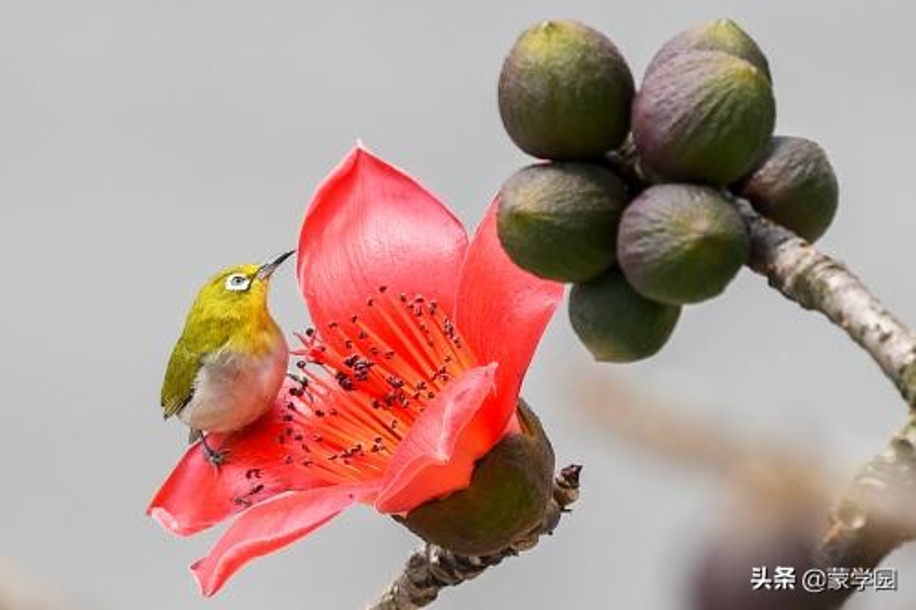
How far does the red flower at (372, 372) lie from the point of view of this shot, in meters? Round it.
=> 0.71 m.
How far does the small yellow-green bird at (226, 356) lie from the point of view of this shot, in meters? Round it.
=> 0.87 m.
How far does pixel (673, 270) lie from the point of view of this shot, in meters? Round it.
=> 0.51 m.
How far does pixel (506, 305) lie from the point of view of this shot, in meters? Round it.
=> 0.65 m.
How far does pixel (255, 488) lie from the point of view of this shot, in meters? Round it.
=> 0.71 m.
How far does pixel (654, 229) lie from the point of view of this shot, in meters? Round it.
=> 0.51 m.
